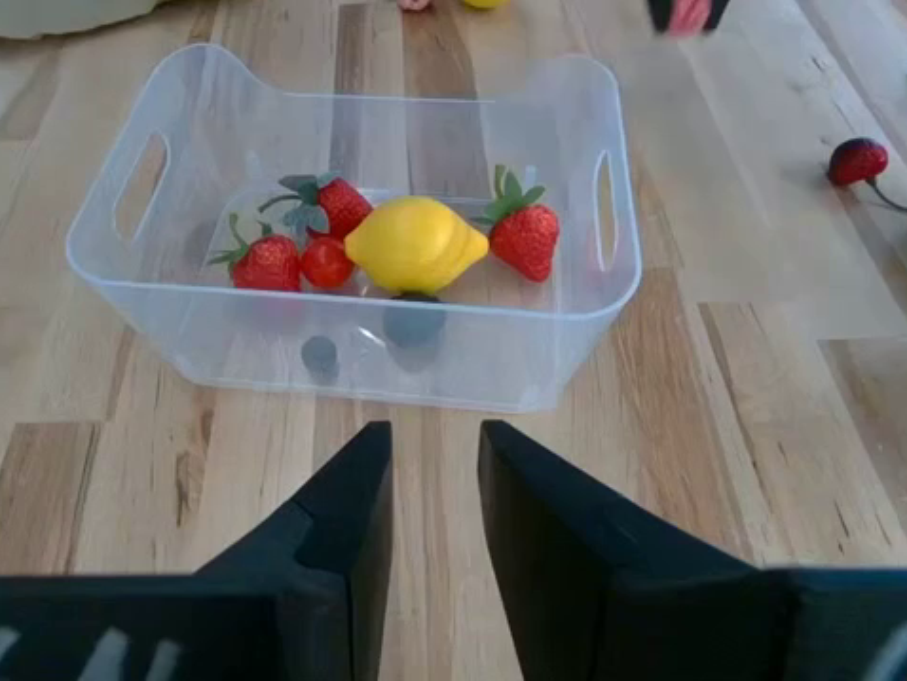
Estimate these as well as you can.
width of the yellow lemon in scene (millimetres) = 49
